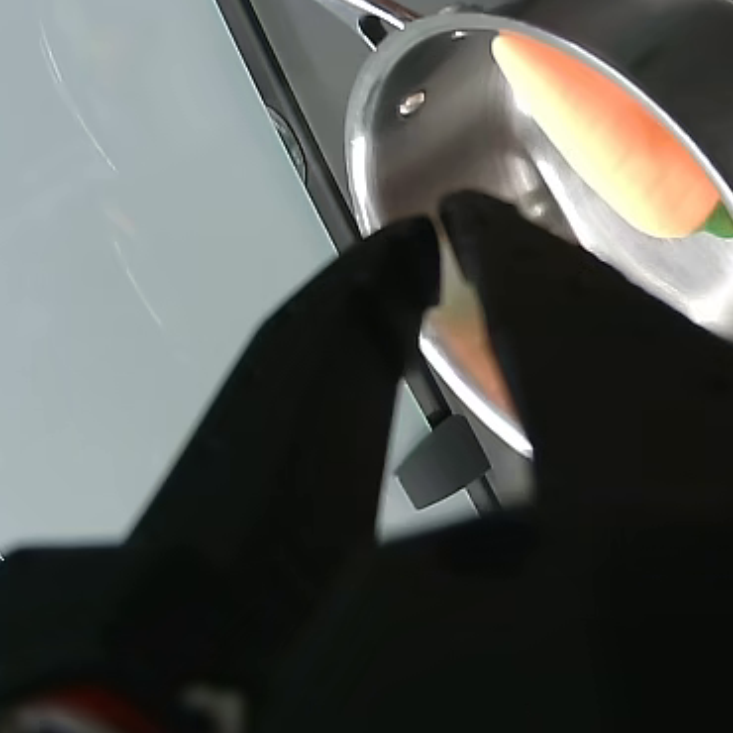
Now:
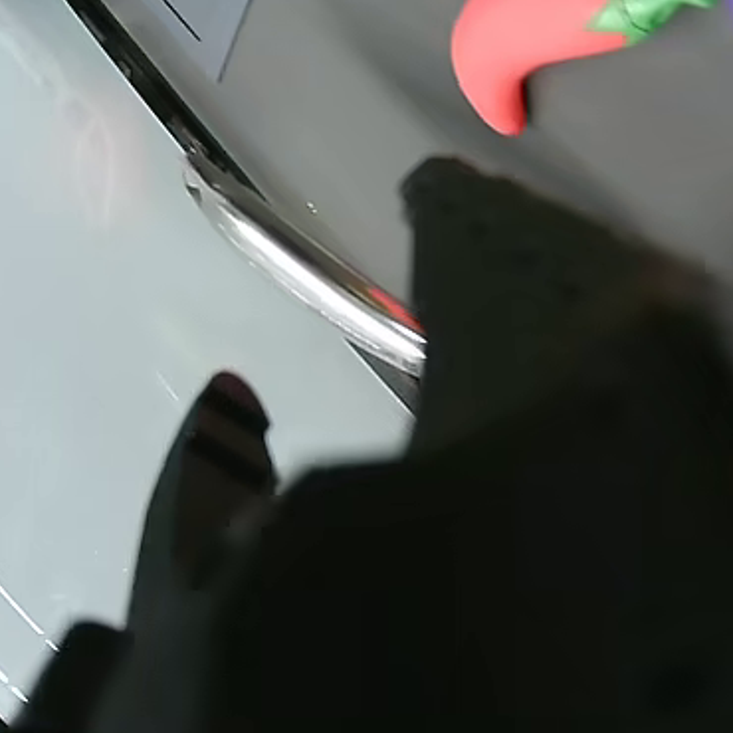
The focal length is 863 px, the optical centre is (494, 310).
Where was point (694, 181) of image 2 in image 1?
out of view
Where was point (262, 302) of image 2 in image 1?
out of view
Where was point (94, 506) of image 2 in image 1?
out of view
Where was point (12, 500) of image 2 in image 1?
out of view
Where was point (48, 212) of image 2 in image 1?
out of view
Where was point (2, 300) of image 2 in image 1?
out of view
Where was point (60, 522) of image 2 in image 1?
out of view
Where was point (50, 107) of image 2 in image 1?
out of view
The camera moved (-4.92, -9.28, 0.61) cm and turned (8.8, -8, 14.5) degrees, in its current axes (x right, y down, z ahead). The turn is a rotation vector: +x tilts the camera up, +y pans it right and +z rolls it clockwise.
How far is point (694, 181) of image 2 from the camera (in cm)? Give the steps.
In image 1: out of view, so can't triangulate
Depth by eye: about 32.4 cm
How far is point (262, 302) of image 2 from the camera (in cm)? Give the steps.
In image 1: out of view, so can't triangulate
Depth by eye: about 58.0 cm
